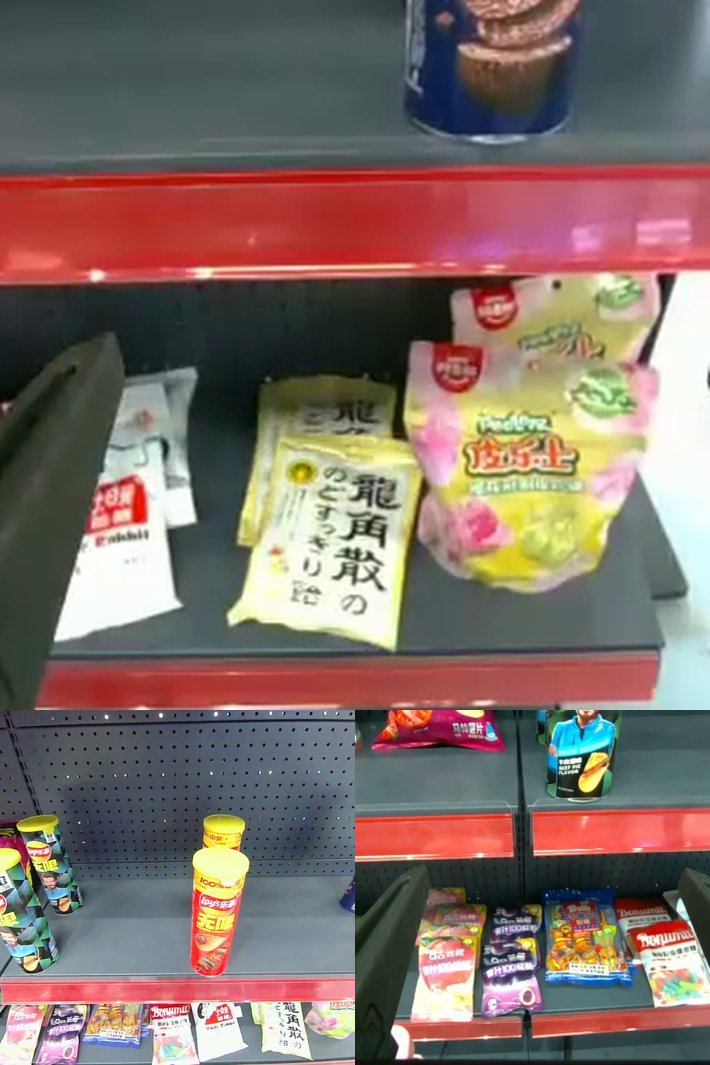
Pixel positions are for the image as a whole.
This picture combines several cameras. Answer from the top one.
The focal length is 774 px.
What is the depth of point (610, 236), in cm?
29.3
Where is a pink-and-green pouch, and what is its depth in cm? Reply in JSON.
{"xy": [535, 436], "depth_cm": 54.7}
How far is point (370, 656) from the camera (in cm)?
59.1
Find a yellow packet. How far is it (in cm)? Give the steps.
Position in the image: (339, 520)
Opposite edges: (266, 525), (406, 546)
Span in the image = sqrt((406 - 266)^2 + (546 - 525)^2) = 142 px
Real span: about 11.7 cm
Distance = focal length * real span / span in the image = 774 * 11.7 / 142 = 63.8 cm
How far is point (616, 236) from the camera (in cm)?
29.3
